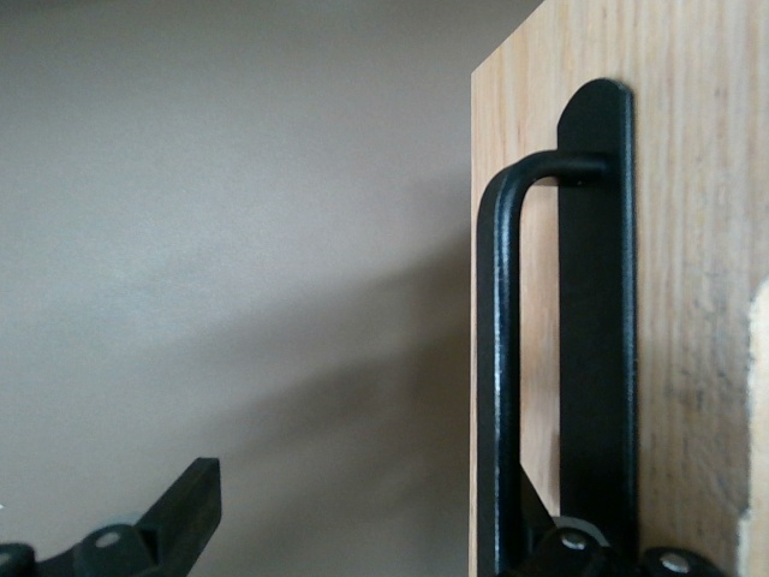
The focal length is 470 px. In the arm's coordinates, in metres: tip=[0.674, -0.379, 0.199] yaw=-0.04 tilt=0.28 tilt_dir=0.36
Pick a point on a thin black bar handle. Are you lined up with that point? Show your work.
Thin black bar handle: pixel (500, 516)
Spot straight below the gripper: (304, 349)
Gap right in the picture: about 0.025 m
Gap up in the picture: about 0.001 m
Picture right, in the arm's axes = (cos(yaw), sin(yaw)) = (cos(-0.04), sin(-0.04)) = (0.999, -0.040)
Picture up, in the arm's axes = (-sin(yaw), cos(yaw)) = (0.040, 0.999)
Move = gap right * picture right + gap up * picture up = 0.025 * (0.999, -0.040) + 0.001 * (0.040, 0.999) = (0.025, 0.000) m
Goal = tip + move = (0.674, -0.379) + (0.025, 0.000) = (0.699, -0.379) m
Distance to move = sqrt(0.025^2 + 0.000^2) = 0.025 m
Lined up (within 0.02 m)? 0.025 >= 0.02, so no
